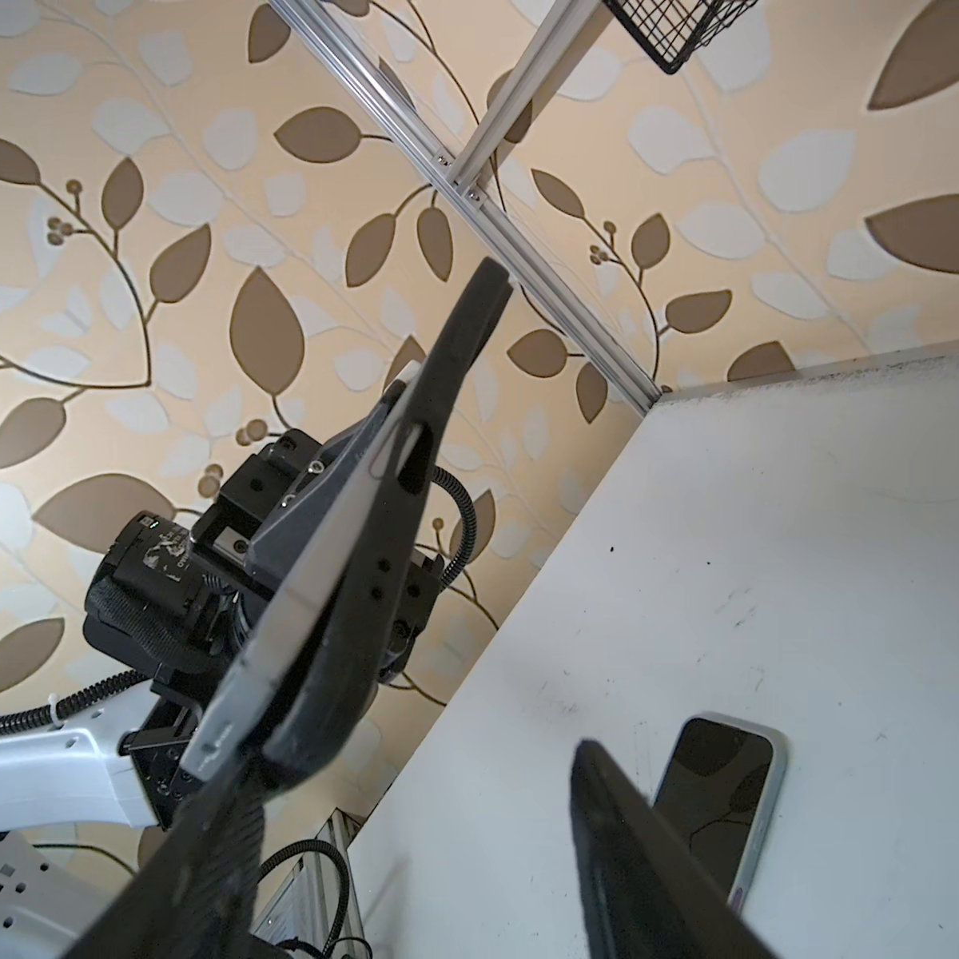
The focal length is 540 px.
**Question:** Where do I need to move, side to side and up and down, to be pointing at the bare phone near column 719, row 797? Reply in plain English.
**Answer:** Move 202 millimetres right and 256 millimetres down.

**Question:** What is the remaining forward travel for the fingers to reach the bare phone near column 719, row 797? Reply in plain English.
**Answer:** Roughly 162 millimetres.

